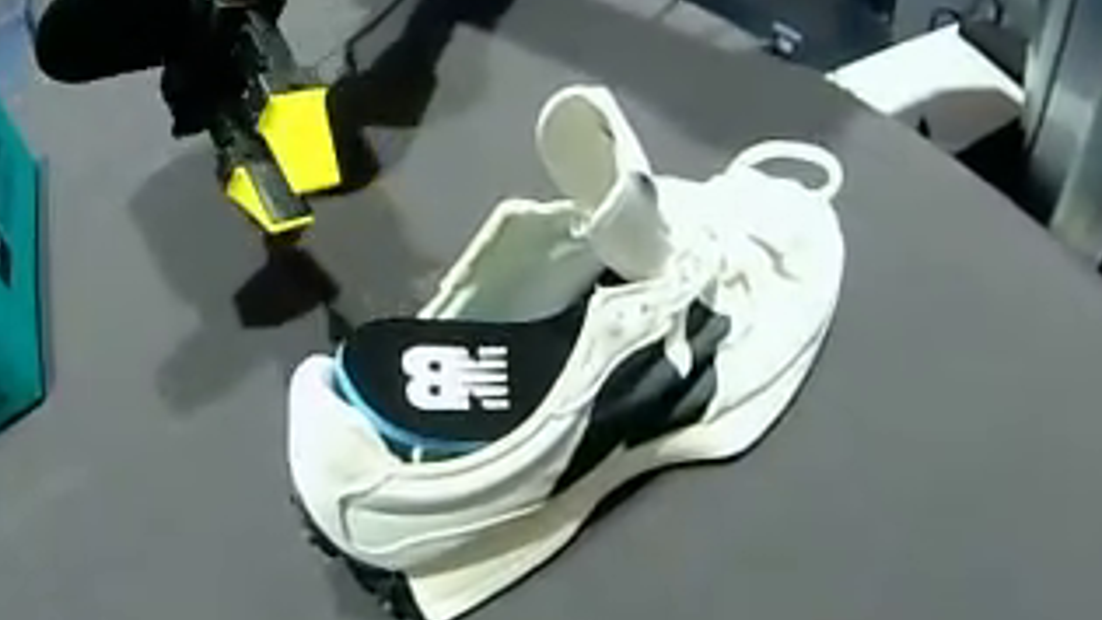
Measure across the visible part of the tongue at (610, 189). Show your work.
Physical size ≈ 7.3 cm
Edge pixels: (560, 93), (656, 276)
Size in the image = sqrt((656 - 560)^2 + (276 - 93)^2) = 207 px
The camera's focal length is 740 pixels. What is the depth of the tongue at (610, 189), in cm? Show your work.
Distance = focal length * physical size / size in the image = 740 * 7.3 / 207 = 26.1 cm
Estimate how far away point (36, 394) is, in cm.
41.9
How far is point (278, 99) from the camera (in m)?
0.264
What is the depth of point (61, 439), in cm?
40.3
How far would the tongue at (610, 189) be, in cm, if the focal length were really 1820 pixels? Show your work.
Distance = focal length * physical size / size in the image = 1820 * 7.3 / 207 = 64.2 cm
